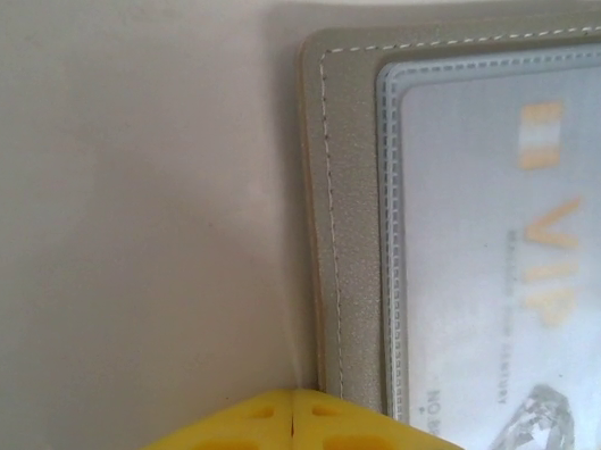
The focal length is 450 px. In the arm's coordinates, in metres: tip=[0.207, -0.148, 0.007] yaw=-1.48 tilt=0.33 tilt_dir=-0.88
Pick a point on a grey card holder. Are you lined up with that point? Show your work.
Grey card holder: pixel (350, 198)
Going straight down, the gripper lands at: (295, 408)
Offset right in the picture ~ 0.007 m
Offset up in the picture ~ 0.046 m
Picture right, in the arm's axes = (cos(yaw), sin(yaw)) = (cos(-1.48), sin(-1.48)) = (0.091, -0.996)
Picture up, in the arm's axes = (-sin(yaw), cos(yaw)) = (0.996, 0.091)
Move = offset right * picture right + offset up * picture up = 0.007 * (0.091, -0.996) + 0.046 * (0.996, 0.091) = (0.046, -0.003) m
New position = tip + move = (0.207, -0.148) + (0.046, -0.003) = (0.253, -0.151) m
Distance to move = sqrt(0.046**2 + (-0.003)**2) = 0.046 m
Lined up (within 0.02 m)? 0.046 >= 0.02, so no
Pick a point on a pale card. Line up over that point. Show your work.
Pale card: pixel (515, 278)
Going straight down, the gripper lands at: (295, 408)
Offset right in the picture ~ 0.041 m
Offset up in the picture ~ 0.028 m
Picture right, in the arm's axes = (cos(yaw), sin(yaw)) = (cos(-1.48), sin(-1.48)) = (0.091, -0.996)
Picture up, in the arm's axes = (-sin(yaw), cos(yaw)) = (0.996, 0.091)
Move = offset right * picture right + offset up * picture up = 0.041 * (0.091, -0.996) + 0.028 * (0.996, 0.091) = (0.032, -0.038) m
New position = tip + move = (0.207, -0.148) + (0.032, -0.038) = (0.239, -0.186) m
Distance to move = sqrt(0.032**2 + (-0.038)**2) = 0.050 m
Lined up before the move (within 0.02 m)? 0.050 >= 0.02, so no
